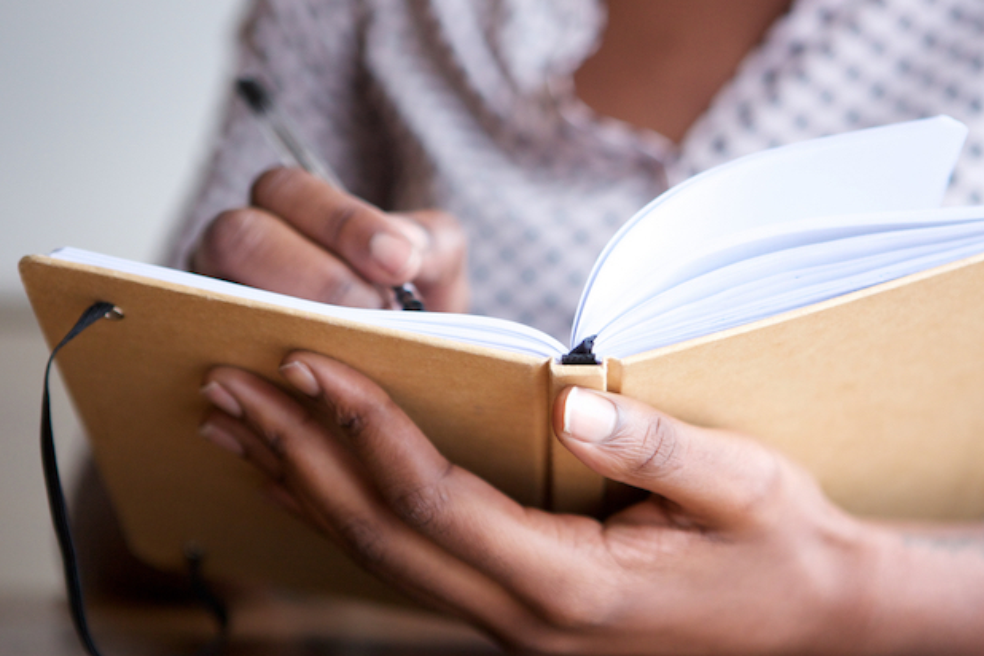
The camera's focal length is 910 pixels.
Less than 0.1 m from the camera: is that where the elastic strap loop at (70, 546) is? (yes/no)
No
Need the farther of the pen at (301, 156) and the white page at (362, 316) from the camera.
The pen
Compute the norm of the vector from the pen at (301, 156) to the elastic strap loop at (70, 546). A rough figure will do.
0.16 m
